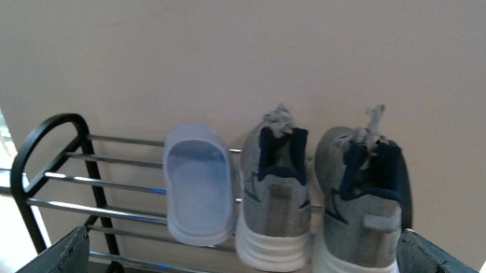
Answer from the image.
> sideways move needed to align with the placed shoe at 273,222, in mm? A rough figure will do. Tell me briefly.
Looks like 54 mm right.
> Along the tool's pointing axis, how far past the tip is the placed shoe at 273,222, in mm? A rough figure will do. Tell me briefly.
Around 220 mm forward.
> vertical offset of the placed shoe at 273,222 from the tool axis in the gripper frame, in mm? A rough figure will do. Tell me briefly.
The gripper should go 180 mm down.
